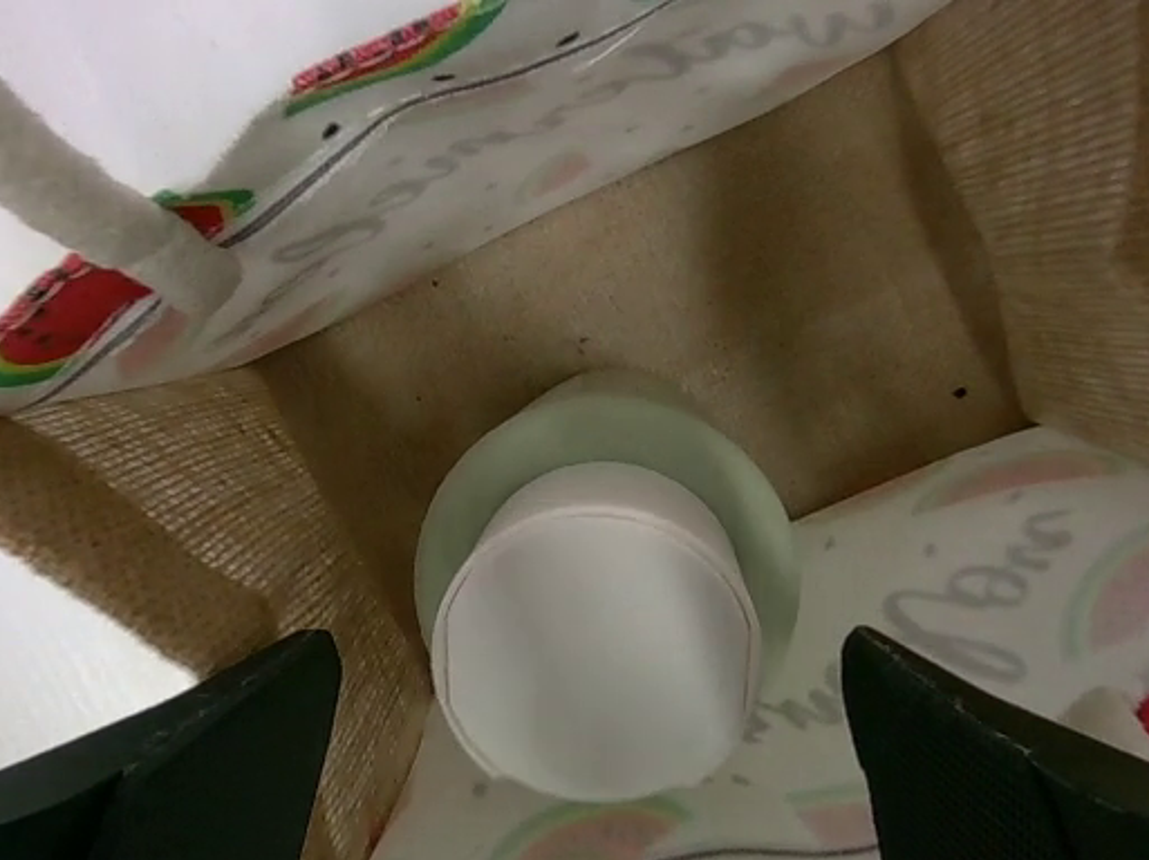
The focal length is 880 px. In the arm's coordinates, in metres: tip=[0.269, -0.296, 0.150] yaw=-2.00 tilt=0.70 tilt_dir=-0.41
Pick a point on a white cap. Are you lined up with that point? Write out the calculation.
White cap: at (599, 639)
Spot straight below the gripper: (581, 651)
Error right in the picture ≈ 0.004 m
Error up in the picture ≈ 0.011 m
Picture right, in the arm's axes = (cos(yaw), sin(yaw)) = (cos(-2.00), sin(-2.00)) = (-0.416, -0.909)
Picture up, in the arm's axes = (-sin(yaw), cos(yaw)) = (0.909, -0.416)
Move = error right × picture right + error up × picture up = 0.004 × (-0.416, -0.909) + 0.011 × (0.909, -0.416) = (0.008, -0.008) m
Target = tip + move = (0.269, -0.296) + (0.008, -0.008) = (0.277, -0.304) m
Length of the move = √(0.008² + (-0.008)²) = 0.011 m
Lined up (within 0.02 m)? 0.011 < 0.02, so yes
